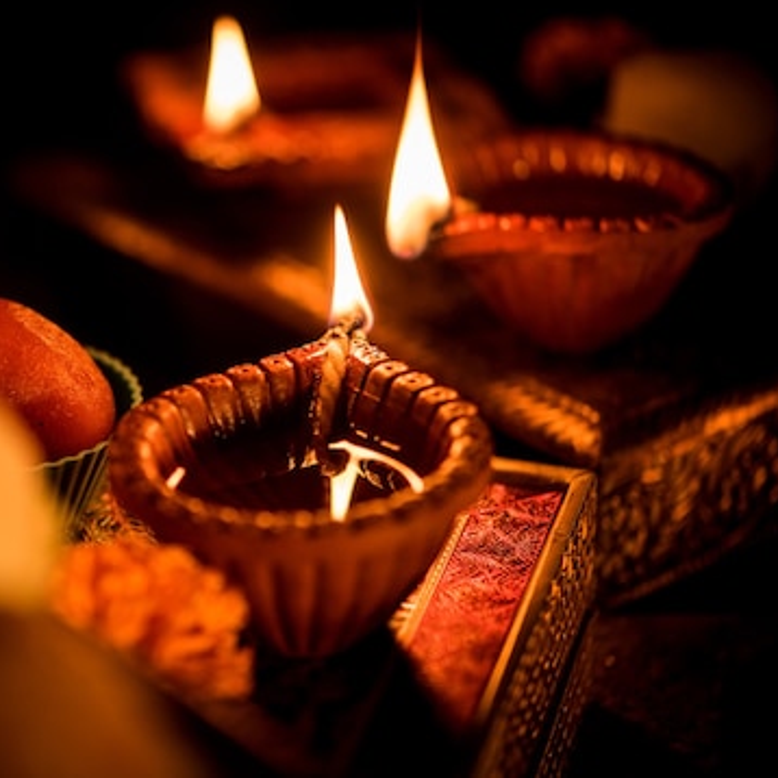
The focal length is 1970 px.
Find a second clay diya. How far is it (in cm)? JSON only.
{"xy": [285, 483], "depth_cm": 37.2}
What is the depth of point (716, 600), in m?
0.489
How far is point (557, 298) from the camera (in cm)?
47.0
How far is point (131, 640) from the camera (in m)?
0.325
